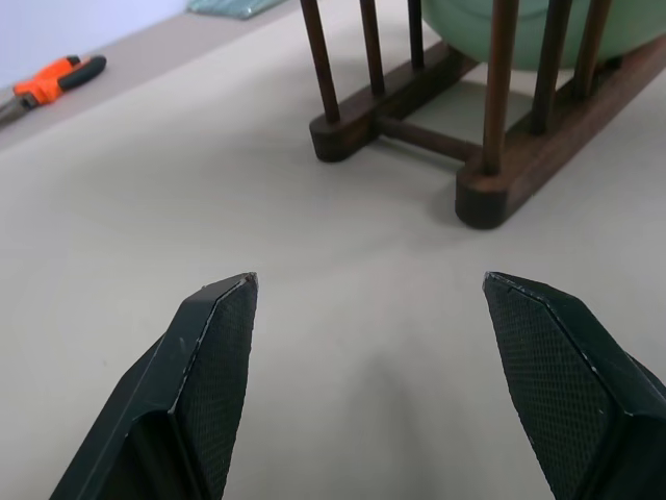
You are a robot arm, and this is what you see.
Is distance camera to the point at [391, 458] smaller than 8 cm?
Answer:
no
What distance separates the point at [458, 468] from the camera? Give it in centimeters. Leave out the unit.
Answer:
10.2
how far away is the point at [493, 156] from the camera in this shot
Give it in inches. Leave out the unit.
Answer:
6.3
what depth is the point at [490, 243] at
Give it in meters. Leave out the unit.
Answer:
0.165
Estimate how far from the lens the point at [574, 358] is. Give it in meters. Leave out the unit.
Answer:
0.066
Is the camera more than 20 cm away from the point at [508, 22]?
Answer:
no
